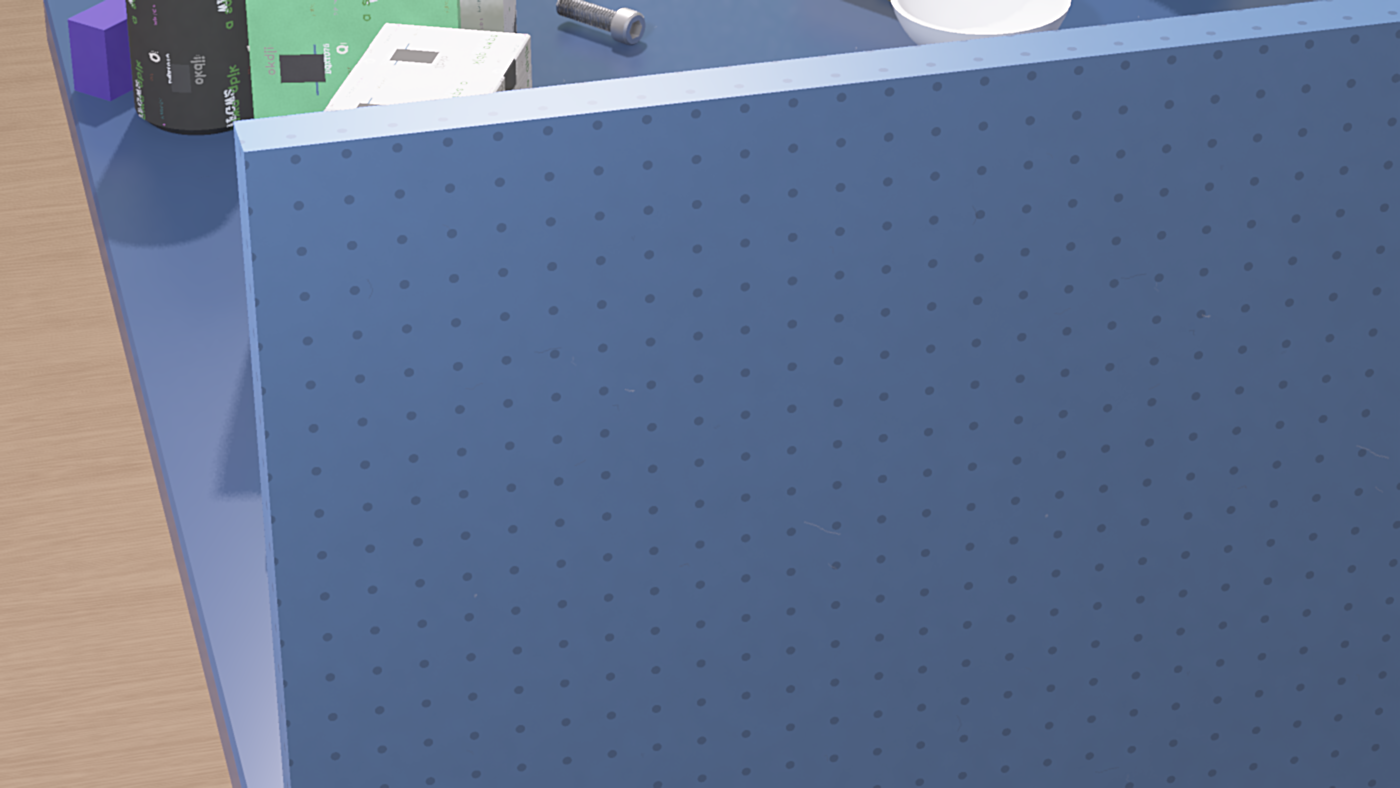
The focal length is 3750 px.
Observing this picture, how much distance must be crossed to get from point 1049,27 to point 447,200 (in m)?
0.984

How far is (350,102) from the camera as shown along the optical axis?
5.190 ft

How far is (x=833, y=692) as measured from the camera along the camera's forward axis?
115.5 centimetres

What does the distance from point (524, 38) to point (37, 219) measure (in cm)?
222.8

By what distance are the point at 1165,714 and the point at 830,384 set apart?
0.176m

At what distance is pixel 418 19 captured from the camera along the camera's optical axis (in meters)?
1.719

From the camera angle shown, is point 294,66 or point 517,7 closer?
point 294,66

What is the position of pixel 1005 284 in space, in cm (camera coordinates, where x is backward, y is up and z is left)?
(-110.0, 3.2, -9.0)

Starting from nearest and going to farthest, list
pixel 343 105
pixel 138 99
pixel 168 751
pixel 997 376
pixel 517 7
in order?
1. pixel 997 376
2. pixel 343 105
3. pixel 138 99
4. pixel 517 7
5. pixel 168 751

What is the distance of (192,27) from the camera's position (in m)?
1.904

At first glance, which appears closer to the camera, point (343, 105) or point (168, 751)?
point (343, 105)

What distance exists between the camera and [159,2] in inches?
74.80

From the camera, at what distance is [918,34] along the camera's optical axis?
1.987 meters

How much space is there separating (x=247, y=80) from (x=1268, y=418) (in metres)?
0.901

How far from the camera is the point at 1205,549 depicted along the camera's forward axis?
1.164 metres

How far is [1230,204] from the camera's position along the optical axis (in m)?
1.106

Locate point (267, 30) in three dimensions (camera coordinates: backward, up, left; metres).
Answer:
(-1.718, 0.166, 0.198)
